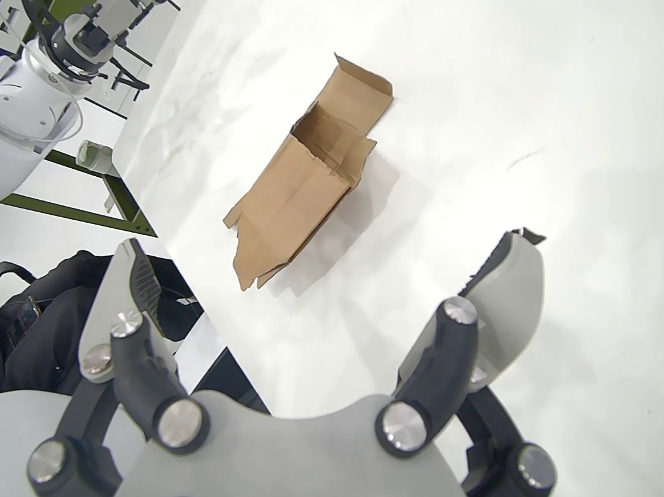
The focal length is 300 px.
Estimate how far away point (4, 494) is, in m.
0.214
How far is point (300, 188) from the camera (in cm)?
24.9
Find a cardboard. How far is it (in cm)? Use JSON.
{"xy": [323, 181], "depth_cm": 23.6}
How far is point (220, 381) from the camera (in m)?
0.682
